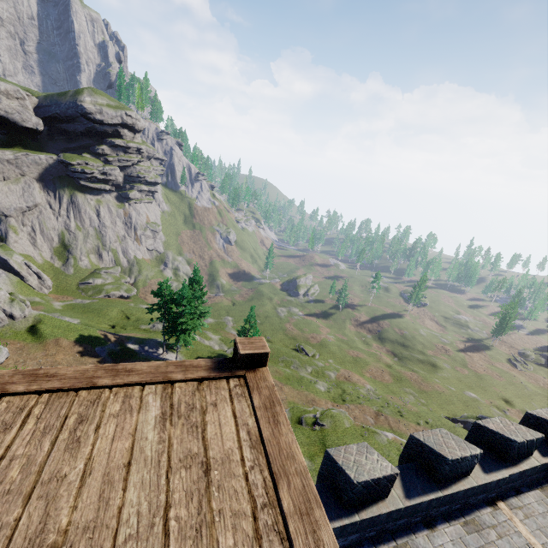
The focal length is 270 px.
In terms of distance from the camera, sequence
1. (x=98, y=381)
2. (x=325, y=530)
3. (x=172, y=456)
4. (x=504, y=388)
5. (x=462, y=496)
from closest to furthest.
(x=325, y=530), (x=172, y=456), (x=98, y=381), (x=462, y=496), (x=504, y=388)

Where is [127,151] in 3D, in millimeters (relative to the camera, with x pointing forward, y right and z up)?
(73375, -39324, 32675)

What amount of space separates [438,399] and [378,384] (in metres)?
11.8

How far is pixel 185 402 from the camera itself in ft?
7.61

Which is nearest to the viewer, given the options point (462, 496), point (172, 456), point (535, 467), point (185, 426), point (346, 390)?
point (172, 456)

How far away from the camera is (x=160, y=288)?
38281 millimetres

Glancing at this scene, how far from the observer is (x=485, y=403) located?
54188 mm

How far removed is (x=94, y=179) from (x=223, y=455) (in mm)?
83615

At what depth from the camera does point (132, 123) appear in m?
72.2

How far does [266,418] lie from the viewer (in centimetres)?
225

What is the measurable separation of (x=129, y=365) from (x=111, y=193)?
87.9m

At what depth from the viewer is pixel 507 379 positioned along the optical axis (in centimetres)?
6450

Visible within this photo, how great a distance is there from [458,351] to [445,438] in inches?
3153

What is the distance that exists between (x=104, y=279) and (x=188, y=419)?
7367 centimetres

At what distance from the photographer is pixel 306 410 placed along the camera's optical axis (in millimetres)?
33375

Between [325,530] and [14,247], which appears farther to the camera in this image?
[14,247]

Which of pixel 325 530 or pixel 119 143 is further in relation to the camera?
pixel 119 143

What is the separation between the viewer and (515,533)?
7.84 meters

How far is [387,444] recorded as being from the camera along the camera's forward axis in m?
30.0

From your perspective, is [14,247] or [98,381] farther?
[14,247]

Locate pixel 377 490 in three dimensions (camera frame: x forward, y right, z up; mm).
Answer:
(6809, 2564, -5372)

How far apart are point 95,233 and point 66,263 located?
1018 cm

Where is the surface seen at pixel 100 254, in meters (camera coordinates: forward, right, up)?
(68.94, -43.62, 4.85)
